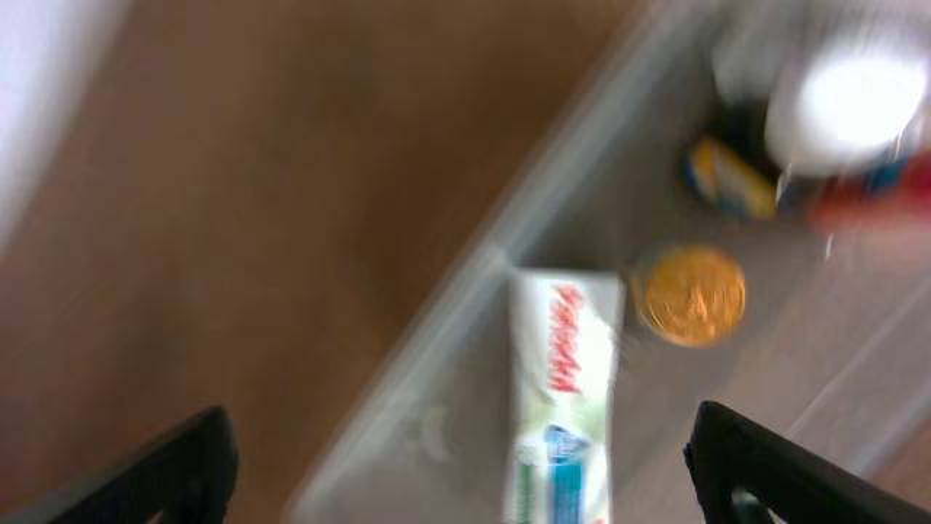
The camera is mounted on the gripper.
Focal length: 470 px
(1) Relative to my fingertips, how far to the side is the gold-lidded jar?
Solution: 9 cm right
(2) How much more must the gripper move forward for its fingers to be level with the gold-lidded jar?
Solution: 10 cm
